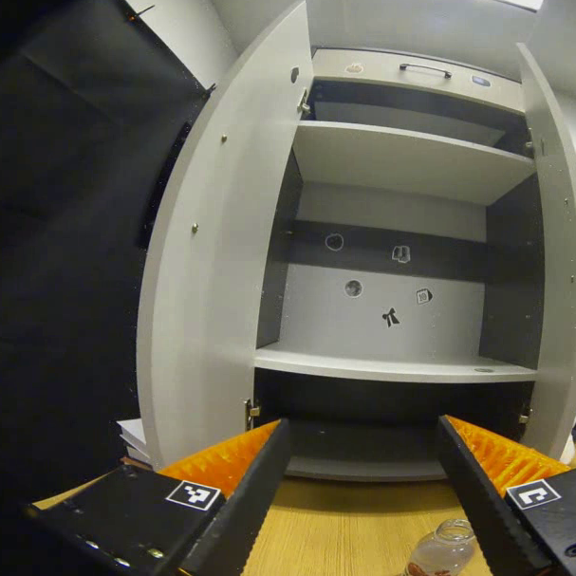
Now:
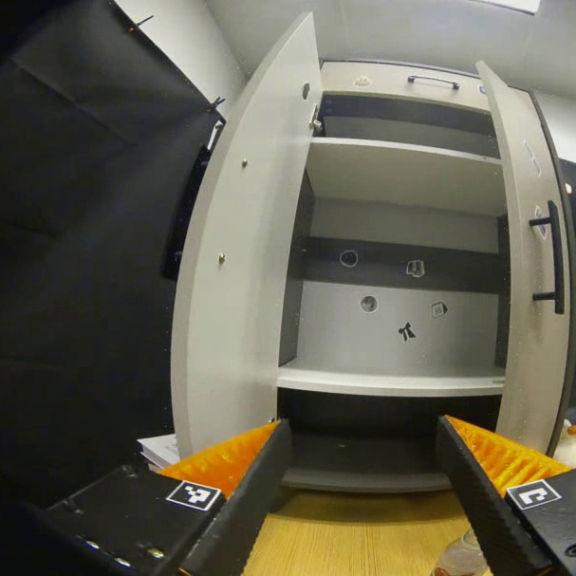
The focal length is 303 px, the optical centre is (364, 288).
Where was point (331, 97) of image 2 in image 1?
[322, 82]
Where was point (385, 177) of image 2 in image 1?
[373, 162]
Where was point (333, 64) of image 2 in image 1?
[326, 51]
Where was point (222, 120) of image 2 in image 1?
[216, 106]
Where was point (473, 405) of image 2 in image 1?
[457, 394]
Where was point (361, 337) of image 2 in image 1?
[344, 321]
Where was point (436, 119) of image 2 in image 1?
[429, 106]
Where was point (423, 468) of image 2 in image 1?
[405, 456]
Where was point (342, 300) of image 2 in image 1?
[326, 284]
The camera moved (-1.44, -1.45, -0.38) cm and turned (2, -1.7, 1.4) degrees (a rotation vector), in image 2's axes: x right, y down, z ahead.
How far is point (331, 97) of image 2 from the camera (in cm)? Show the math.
Same point in image 1: (322, 82)
Lens distortion: too large to triangulate
Depth ≈ 51.5 cm
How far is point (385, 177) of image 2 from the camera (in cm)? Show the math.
Same point in image 1: (373, 162)
Lens distortion: too large to triangulate
Depth ≈ 58.2 cm
